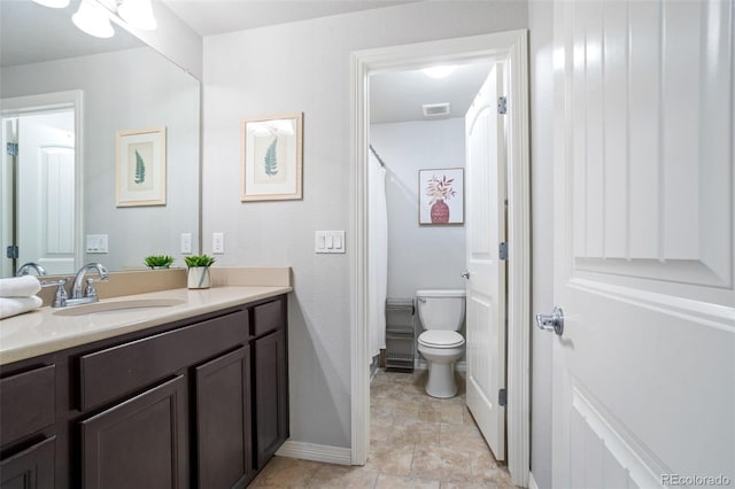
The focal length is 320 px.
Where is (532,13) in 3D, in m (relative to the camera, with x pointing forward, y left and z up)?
(1.46, -0.75, 1.05)

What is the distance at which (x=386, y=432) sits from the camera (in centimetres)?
195

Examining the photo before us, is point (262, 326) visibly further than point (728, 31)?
Yes

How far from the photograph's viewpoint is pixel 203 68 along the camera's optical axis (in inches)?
76.3

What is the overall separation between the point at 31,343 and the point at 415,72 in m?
2.43

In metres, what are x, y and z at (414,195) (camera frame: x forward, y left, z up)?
(3.15, -0.46, 0.48)

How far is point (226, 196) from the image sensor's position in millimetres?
1899

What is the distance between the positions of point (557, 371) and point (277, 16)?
2067mm

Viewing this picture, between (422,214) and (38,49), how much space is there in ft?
8.65

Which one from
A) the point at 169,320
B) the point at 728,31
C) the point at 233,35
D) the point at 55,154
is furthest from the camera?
the point at 233,35

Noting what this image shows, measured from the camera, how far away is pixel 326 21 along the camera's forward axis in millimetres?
1750

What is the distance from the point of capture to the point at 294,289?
1779 mm

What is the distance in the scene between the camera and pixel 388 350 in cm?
301

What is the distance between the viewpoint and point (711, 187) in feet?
1.22

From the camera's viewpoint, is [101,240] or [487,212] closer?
[101,240]

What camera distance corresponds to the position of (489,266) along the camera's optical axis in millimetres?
1754

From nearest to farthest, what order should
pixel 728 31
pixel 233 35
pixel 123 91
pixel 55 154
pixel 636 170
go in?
pixel 728 31 < pixel 636 170 < pixel 55 154 < pixel 123 91 < pixel 233 35

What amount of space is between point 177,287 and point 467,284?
1780 millimetres

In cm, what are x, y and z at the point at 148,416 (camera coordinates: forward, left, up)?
(95, 65, -51)

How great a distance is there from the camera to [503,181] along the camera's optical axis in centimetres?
163

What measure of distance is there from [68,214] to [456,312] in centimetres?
258

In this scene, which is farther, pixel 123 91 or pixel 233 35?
pixel 233 35

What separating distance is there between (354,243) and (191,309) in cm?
83
